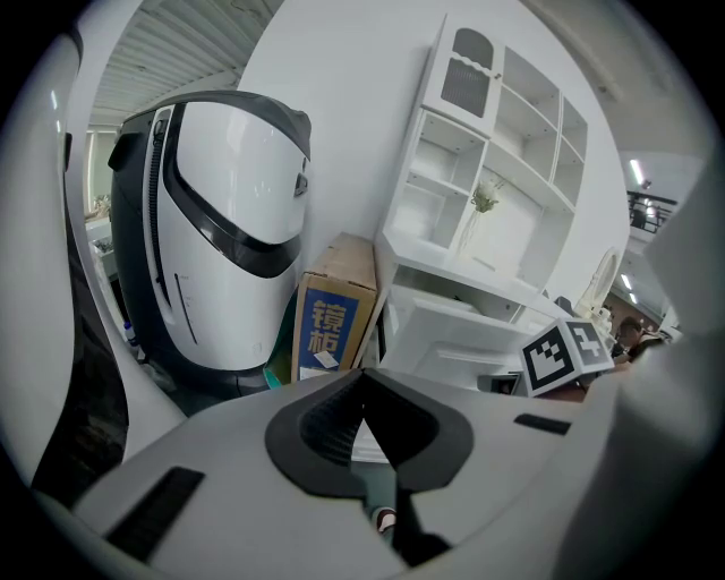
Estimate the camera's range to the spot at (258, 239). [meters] 0.380 m.
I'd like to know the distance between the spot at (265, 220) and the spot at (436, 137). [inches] ~31.3 in
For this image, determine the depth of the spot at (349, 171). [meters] The depth is 0.750 m.
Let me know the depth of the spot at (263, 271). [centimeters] It's 42.4 cm away.
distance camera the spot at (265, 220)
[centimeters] It's 38.3 cm away.
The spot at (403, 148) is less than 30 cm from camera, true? Nope.
